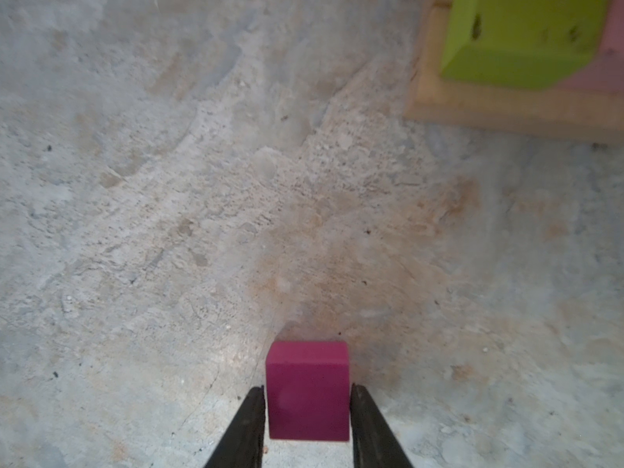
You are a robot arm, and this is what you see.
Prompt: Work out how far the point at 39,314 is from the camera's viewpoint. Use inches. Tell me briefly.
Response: The distance from the camera to the point at 39,314 is 4.4 in.

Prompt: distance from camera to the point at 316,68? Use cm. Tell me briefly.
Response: The camera is separated from the point at 316,68 by 9.6 cm.

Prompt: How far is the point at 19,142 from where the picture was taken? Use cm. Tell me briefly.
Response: The point at 19,142 sits 10.7 cm from the camera.

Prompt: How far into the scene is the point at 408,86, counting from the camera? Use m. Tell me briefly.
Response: Looking through the camera, the point at 408,86 is about 0.094 m away.

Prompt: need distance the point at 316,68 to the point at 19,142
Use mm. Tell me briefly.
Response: A string stretched from the point at 316,68 to the point at 19,142 would measure 122 mm.

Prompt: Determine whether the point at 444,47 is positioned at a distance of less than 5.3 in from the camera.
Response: Yes

